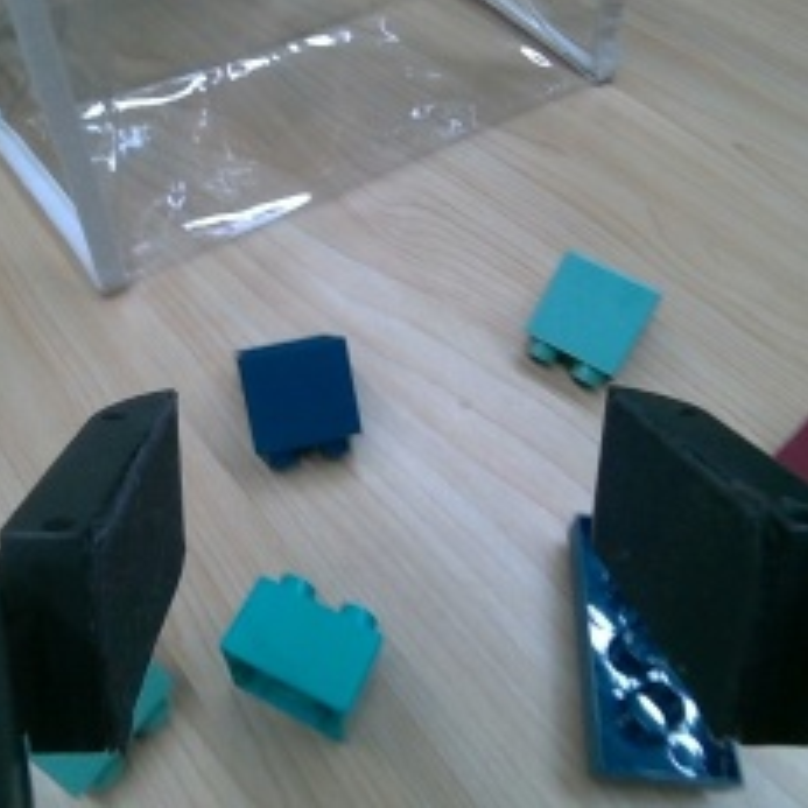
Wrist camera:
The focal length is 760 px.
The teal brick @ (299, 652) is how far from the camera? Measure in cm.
That's 16.5 centimeters.
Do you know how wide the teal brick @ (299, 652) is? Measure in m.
I'd estimate 0.031 meters.
